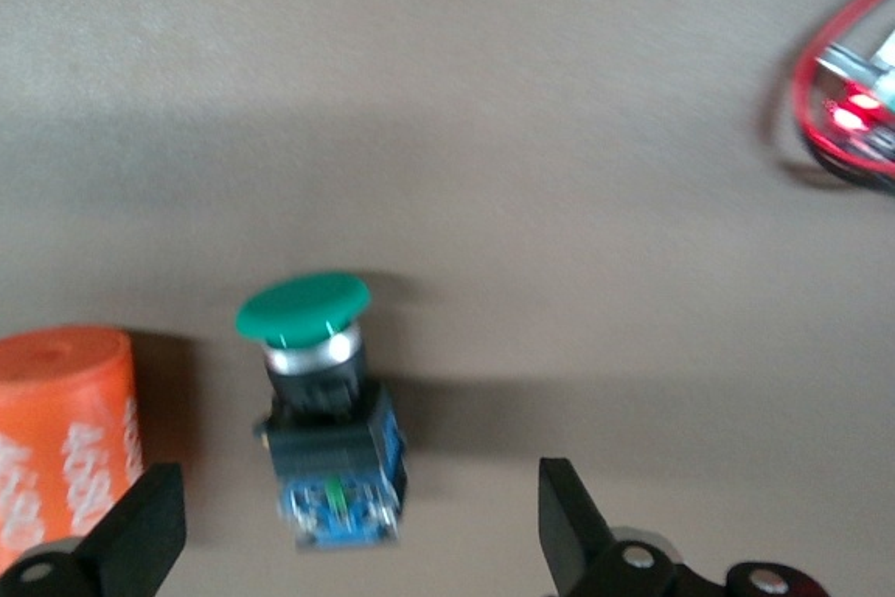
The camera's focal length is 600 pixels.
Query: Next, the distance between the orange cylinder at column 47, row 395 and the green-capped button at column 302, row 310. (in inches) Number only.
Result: 3.0
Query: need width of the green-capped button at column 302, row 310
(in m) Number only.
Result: 0.037
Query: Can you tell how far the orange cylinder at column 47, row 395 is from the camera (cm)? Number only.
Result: 16.7
